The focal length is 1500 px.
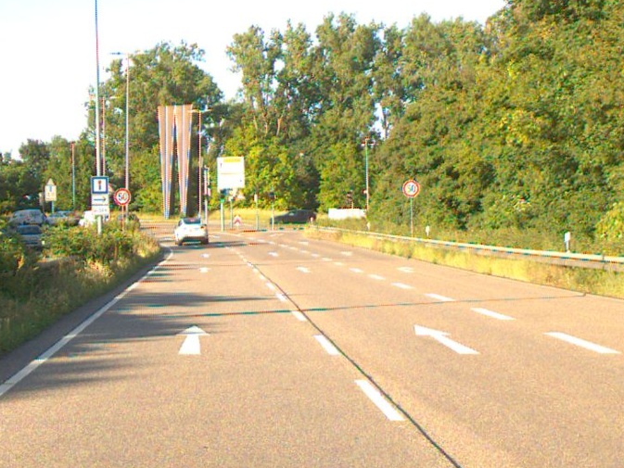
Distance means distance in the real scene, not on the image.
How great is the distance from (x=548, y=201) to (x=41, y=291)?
31.3 metres

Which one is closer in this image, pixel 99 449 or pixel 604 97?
pixel 99 449

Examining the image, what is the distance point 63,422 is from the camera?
11.8m

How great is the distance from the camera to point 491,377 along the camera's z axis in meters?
15.4

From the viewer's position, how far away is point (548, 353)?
18233 millimetres

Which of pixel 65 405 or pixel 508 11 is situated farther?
pixel 508 11

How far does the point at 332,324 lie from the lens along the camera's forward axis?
2339 centimetres

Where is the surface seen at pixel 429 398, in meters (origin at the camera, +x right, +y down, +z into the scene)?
(1.05, 1.41, 13.59)

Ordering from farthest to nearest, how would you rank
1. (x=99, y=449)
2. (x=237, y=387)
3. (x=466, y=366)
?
(x=466, y=366) → (x=237, y=387) → (x=99, y=449)

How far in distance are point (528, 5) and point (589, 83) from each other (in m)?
4.04

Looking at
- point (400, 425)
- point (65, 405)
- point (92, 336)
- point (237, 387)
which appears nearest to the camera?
point (400, 425)

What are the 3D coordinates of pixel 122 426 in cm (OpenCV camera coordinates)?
(-145, 141, 1144)

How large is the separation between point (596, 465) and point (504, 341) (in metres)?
9.93

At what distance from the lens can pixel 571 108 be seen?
1953 inches

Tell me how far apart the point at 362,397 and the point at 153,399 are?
1.91m

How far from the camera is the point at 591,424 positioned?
38.9 ft

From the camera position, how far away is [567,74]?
52.8m

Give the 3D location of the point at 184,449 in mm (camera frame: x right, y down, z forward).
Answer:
(-889, 1419, 10348)

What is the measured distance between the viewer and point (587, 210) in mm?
50305

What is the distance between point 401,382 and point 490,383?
0.87 metres

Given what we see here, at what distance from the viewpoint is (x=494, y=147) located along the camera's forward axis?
6741 cm

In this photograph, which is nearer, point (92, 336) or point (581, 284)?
point (92, 336)

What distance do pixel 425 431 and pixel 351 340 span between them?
860cm
